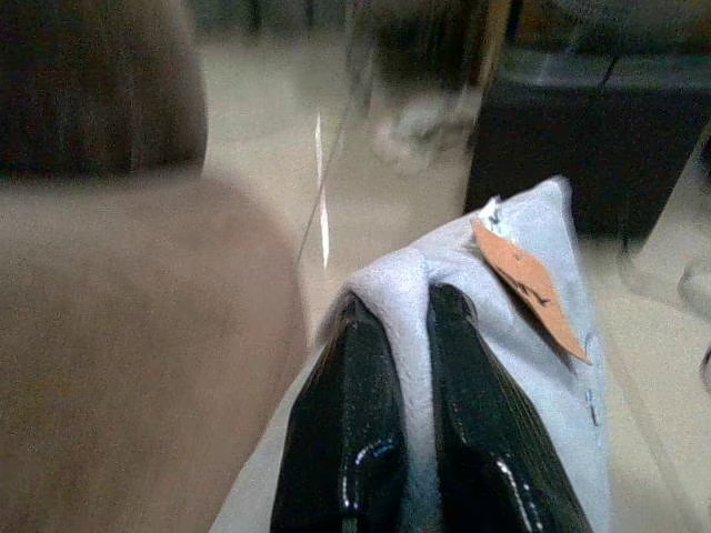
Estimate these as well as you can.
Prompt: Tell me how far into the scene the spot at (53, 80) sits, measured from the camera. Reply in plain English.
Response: The range from the camera to the spot at (53, 80) is 35.4 centimeters.

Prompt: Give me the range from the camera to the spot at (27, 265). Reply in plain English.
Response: The spot at (27, 265) lies at roughly 26.6 centimeters from the camera.

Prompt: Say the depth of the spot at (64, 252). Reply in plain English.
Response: The distance between the lens and the spot at (64, 252) is 28.1 centimeters.

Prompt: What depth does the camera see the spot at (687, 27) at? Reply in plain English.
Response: Seen from the camera, the spot at (687, 27) lies at a depth of 85.1 centimeters.

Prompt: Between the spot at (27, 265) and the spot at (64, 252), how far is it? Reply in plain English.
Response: The distance from the spot at (64, 252) to the spot at (27, 265) is 2.1 centimeters.

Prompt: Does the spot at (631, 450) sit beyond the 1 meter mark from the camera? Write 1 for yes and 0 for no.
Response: 0

